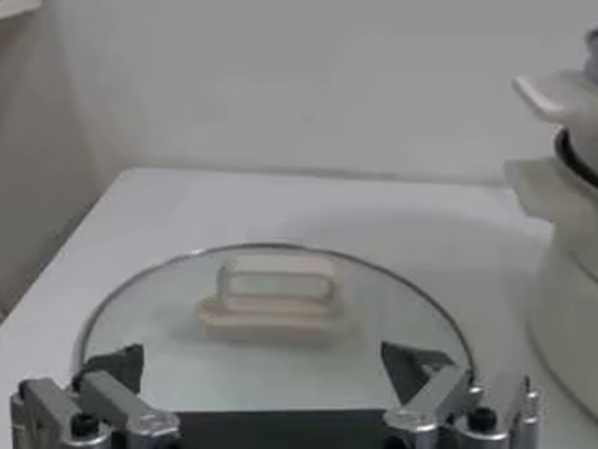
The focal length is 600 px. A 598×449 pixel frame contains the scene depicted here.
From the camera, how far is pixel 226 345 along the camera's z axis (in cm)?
43.7

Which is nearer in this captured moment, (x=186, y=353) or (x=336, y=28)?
(x=186, y=353)

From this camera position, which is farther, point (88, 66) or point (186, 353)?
point (88, 66)

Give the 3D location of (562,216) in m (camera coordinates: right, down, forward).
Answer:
(0.155, -0.005, 0.375)

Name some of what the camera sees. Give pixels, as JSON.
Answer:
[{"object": "glass lid", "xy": [274, 313]}]

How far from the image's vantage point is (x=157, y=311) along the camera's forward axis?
0.470m

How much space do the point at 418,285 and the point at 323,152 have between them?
0.259 metres

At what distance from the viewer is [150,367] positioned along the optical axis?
0.411m

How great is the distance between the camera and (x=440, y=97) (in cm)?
70.8

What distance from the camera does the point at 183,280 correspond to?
51.0cm

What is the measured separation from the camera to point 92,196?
77.3 centimetres

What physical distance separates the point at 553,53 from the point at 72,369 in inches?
23.29

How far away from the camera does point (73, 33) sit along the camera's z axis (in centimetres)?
68.9

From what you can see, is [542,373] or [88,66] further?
[88,66]

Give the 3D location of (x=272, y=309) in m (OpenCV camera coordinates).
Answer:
(-0.020, 0.060, 0.426)

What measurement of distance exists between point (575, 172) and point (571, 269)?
0.063 m

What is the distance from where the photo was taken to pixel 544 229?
64.2 cm

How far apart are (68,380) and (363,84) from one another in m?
0.468
